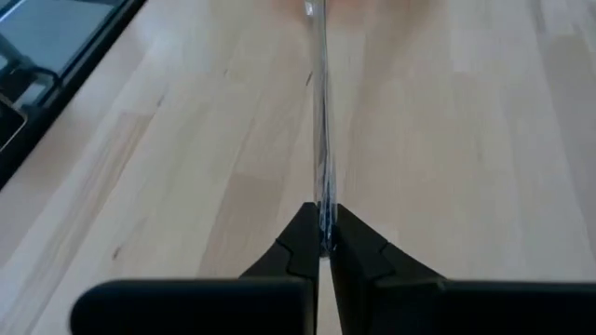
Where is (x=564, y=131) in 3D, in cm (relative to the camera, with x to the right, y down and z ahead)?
(24.7, -3.2, 27.5)

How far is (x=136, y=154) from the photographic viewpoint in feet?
0.87

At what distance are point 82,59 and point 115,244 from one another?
0.727 ft

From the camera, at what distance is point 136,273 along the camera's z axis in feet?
0.71

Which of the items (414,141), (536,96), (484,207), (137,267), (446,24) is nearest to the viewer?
(137,267)

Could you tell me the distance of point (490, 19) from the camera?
0.36 meters

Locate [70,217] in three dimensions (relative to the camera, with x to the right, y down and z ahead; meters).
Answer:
(-0.178, 0.040, 0.237)

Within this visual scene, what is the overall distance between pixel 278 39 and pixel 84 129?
0.713ft

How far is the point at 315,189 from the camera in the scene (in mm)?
240

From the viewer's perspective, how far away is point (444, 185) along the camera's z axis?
249mm

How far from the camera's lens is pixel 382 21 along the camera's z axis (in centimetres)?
35.5

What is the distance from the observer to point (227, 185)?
0.819 feet

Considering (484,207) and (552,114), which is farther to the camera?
(552,114)

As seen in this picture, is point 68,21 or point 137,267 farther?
point 68,21

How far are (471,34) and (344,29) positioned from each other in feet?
0.48

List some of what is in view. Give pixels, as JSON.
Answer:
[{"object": "clear packet", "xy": [322, 121]}]

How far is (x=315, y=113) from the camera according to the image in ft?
0.93

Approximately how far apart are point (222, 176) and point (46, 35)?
28.9cm
